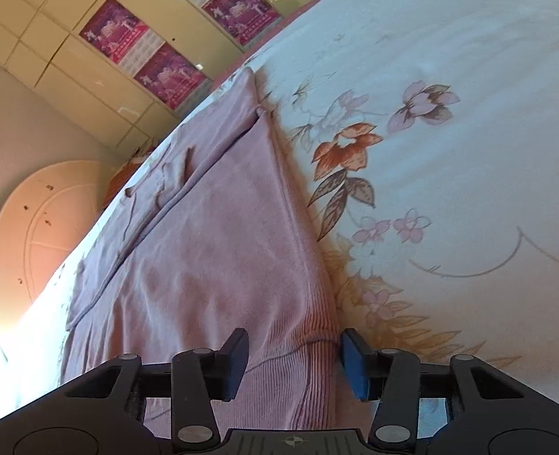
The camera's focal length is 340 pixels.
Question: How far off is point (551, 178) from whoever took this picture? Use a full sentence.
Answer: The range from the camera to point (551, 178) is 0.129 m.

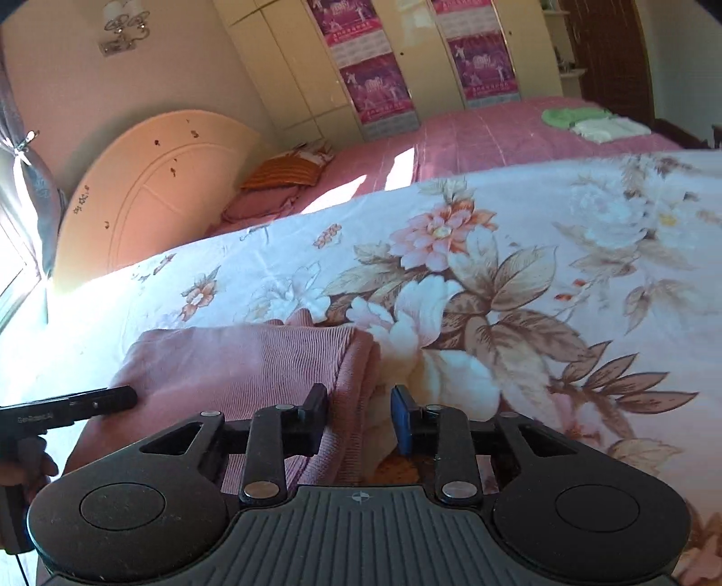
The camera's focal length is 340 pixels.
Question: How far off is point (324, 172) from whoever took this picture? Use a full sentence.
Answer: The range from the camera to point (324, 172) is 1.621 m.

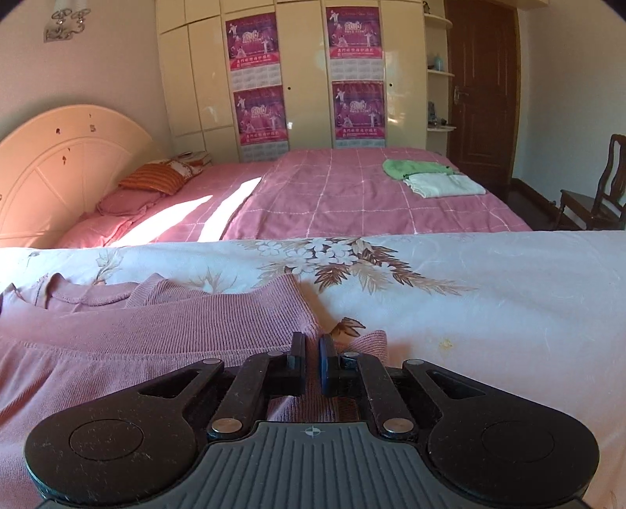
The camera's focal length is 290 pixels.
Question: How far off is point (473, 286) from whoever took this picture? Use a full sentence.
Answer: The range from the camera to point (473, 286) is 0.190 m.

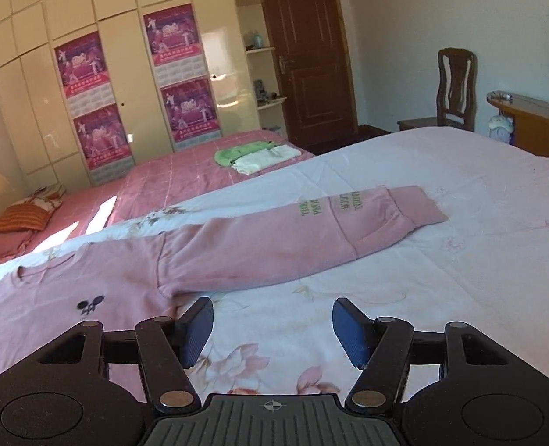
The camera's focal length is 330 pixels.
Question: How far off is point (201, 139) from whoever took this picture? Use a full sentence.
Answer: The range from the camera to point (201, 139) is 2.472 m.

